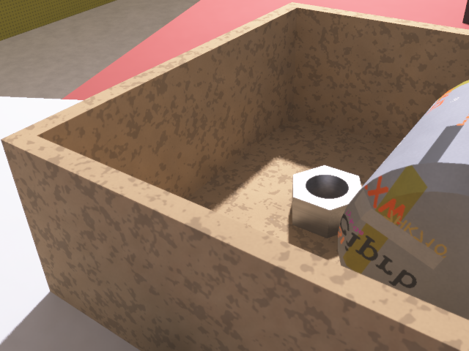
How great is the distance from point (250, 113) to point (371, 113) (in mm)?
73

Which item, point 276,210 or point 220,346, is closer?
point 220,346

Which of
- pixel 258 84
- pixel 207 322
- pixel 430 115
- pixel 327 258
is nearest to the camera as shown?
pixel 207 322

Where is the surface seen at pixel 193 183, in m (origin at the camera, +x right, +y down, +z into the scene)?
(-0.022, 0.004, 0.267)

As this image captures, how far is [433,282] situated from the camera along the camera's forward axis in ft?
0.51

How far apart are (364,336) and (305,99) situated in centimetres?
23.0

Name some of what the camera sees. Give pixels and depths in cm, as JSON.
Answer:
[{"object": "nut", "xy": [321, 210], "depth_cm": 23.1}]

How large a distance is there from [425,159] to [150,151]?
126 millimetres

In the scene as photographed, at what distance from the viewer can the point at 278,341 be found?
136 mm

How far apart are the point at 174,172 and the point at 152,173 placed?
16mm

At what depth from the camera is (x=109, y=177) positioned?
0.509ft

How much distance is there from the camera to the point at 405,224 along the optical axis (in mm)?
152

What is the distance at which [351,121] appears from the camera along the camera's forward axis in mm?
316

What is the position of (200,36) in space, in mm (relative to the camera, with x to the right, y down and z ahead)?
(-33, -137, 499)

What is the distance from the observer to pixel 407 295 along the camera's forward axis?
0.11 m

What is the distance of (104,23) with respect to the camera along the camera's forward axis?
3.60 meters

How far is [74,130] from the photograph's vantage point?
19.2cm

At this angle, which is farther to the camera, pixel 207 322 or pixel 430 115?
pixel 430 115
